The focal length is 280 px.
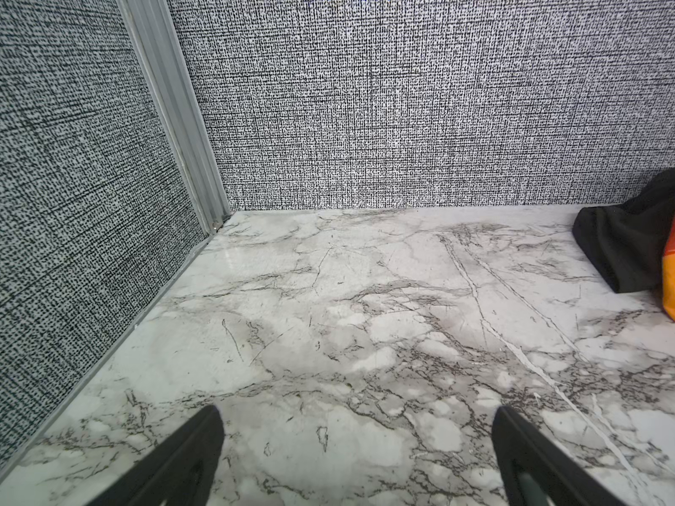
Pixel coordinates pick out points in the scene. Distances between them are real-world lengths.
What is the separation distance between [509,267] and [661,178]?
0.195 metres

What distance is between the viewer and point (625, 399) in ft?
0.617

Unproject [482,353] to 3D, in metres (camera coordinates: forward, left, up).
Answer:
(0.229, -0.123, -0.080)

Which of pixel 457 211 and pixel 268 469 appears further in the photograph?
pixel 457 211

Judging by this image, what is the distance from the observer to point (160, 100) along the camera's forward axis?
435 millimetres

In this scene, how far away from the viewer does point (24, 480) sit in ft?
0.626

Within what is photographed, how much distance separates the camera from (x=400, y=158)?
47.6 cm

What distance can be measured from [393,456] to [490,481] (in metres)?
0.058

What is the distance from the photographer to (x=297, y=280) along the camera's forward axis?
0.328 meters

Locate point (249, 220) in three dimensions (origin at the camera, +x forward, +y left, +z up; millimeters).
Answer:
(461, 137, 47)

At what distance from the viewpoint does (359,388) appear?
216 mm

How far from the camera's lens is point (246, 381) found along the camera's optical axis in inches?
9.08

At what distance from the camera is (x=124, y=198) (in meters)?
0.380

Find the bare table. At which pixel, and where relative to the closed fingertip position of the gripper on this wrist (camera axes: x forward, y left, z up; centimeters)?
(334,306), offset (19.7, 0.7, 0.1)

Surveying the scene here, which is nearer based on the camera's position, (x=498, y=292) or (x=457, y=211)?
(x=498, y=292)

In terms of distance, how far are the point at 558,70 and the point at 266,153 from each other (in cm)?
46.0

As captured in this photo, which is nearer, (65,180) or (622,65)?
(65,180)

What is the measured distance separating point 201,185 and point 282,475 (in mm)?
451
